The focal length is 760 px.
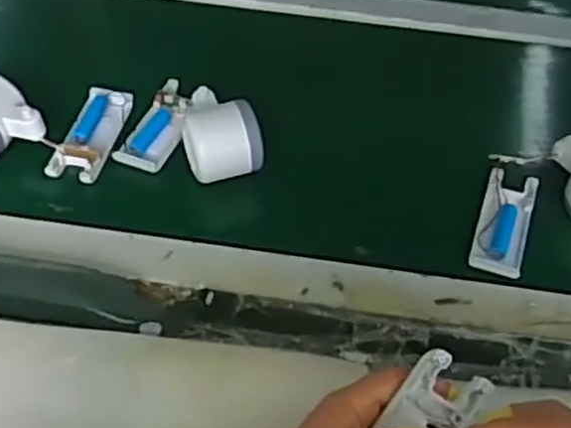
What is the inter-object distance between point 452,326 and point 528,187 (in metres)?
0.151

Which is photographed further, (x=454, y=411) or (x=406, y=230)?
(x=406, y=230)

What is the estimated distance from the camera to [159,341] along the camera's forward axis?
1.734ft

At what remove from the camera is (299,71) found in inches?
46.32

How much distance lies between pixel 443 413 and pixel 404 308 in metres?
0.175

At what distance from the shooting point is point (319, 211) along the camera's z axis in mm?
1204

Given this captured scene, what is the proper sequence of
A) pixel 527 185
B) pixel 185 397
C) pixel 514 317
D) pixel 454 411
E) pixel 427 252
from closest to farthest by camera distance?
pixel 454 411 → pixel 185 397 → pixel 514 317 → pixel 527 185 → pixel 427 252

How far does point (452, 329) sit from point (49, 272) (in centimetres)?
29.6

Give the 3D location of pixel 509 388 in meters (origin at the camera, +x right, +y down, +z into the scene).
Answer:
(0.155, 0.121, 0.512)

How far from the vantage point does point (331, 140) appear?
116.6cm

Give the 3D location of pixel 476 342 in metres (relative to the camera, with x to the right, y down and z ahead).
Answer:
(0.137, 0.092, 0.535)

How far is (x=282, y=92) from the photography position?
1.200 metres

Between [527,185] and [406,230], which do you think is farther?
[406,230]

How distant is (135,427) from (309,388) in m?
0.119

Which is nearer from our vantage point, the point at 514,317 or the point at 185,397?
the point at 185,397

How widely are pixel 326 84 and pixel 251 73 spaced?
133mm

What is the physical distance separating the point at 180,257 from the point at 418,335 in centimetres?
18.8

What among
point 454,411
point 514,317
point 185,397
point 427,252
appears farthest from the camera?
point 427,252

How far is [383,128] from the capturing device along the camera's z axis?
1.104 metres

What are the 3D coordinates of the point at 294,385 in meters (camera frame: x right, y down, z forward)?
(0.006, 0.119, 0.515)

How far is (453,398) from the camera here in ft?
1.285

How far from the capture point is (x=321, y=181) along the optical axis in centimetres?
119.2

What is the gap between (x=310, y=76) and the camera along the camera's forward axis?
3.821 ft
